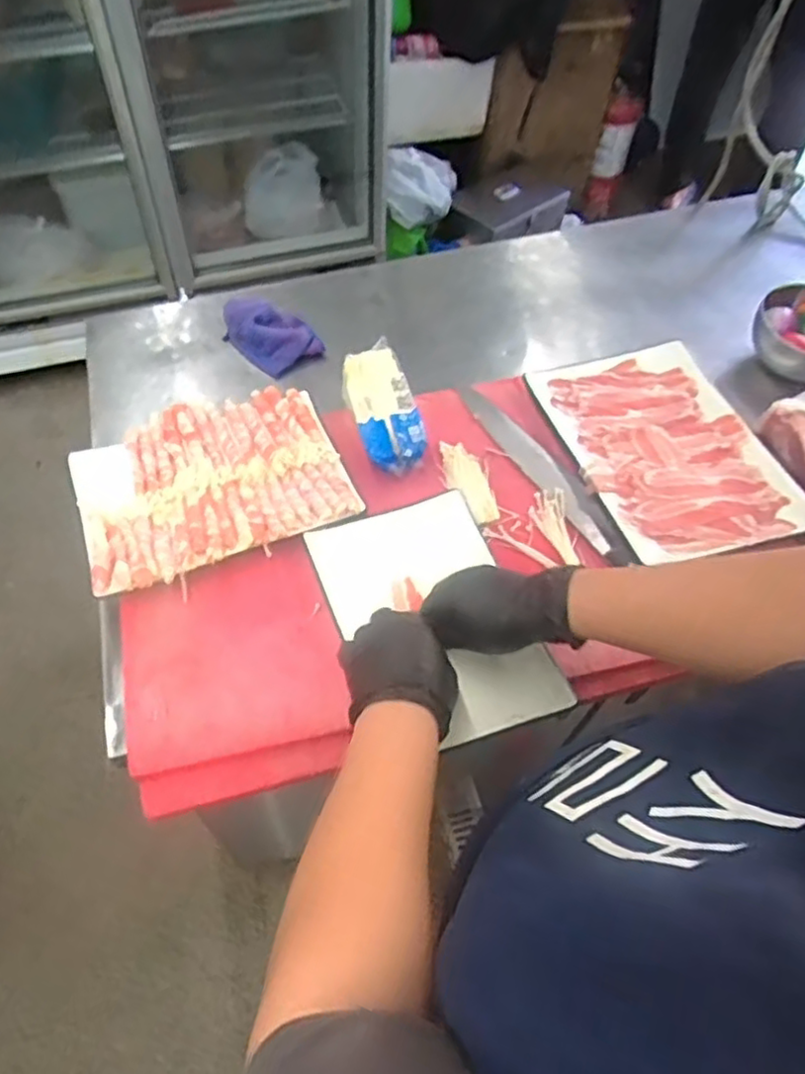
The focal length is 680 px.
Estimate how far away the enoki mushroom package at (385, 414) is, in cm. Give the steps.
Edge pixels: (360, 352), (408, 470)
Real size ≈ 14.8 cm
Apparent size = √((408 − 360)² + (470 − 352)²) = 127 px
Depth = focal length × real size / apparent size = 680 × 14.8 / 127 = 79.2 cm
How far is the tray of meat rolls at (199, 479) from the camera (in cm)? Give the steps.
Edge pixels: (83, 538), (335, 447)
Real size ≈ 29.7 cm
Apparent size = √((335 − 83)² + (538 − 447)²) = 268 px
Depth = focal length × real size / apparent size = 680 × 29.7 / 268 = 75.4 cm
